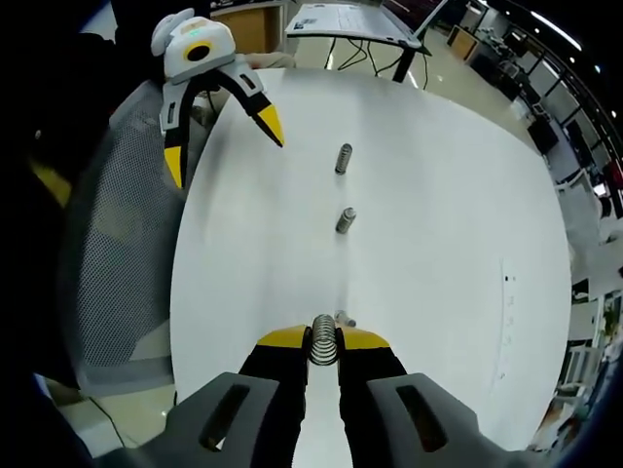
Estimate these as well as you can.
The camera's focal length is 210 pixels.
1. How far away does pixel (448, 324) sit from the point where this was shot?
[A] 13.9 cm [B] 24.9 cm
B
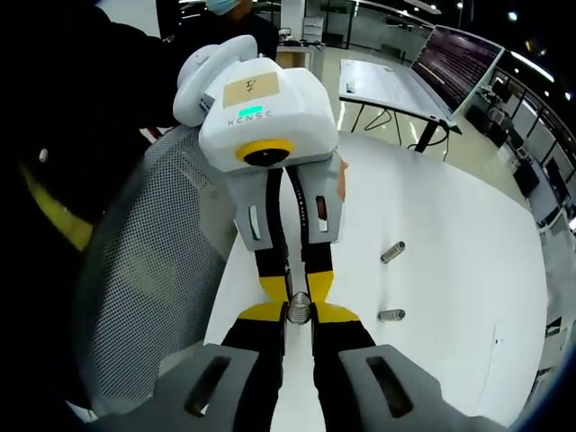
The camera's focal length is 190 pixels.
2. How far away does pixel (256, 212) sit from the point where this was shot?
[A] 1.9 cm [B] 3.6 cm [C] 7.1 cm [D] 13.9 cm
D
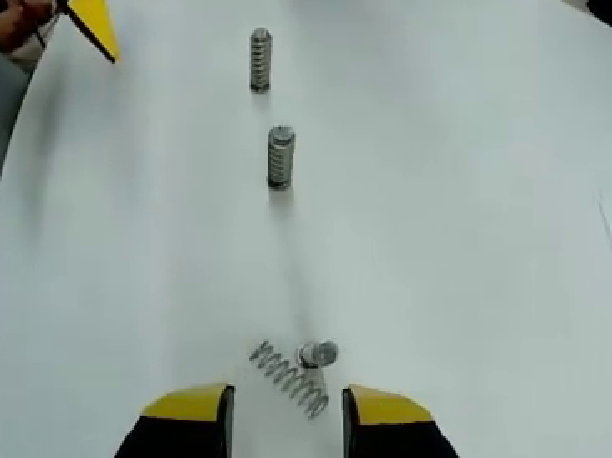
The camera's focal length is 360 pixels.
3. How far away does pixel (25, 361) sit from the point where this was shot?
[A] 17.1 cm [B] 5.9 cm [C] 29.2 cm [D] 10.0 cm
A
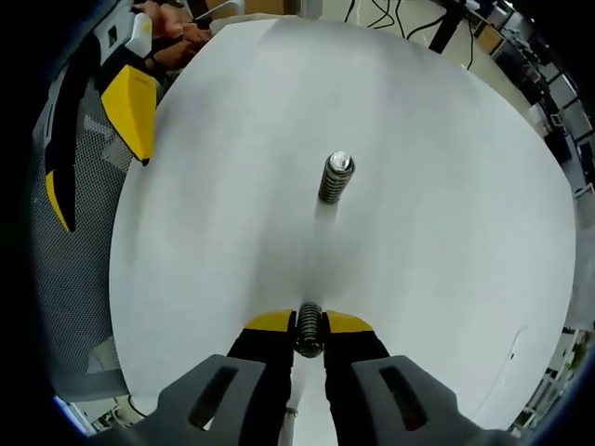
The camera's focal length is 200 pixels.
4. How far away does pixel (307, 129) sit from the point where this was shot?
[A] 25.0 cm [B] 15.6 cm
B
